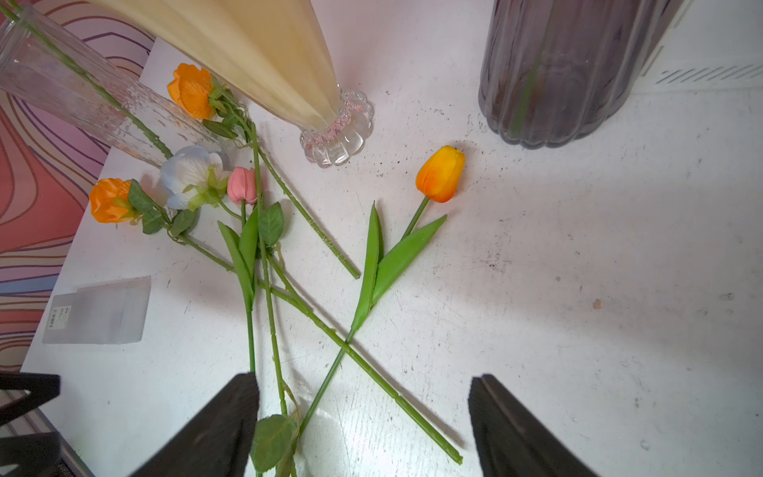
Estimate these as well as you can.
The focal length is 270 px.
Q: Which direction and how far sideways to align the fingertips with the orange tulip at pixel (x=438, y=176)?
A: It comes to 2.3 inches to the right.
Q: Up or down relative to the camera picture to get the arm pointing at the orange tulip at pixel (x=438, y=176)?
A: The gripper should go up.
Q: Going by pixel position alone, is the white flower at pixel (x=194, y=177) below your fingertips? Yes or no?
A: No.
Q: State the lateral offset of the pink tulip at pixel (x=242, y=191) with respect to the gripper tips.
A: Roughly 6.0 inches to the left.
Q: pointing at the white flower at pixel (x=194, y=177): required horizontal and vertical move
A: 8.4 inches to the left and 0.2 inches up should do it.
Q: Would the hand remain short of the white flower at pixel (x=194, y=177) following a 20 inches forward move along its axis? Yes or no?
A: no
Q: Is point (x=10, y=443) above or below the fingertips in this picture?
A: In the picture, point (x=10, y=443) is below the fingertips.
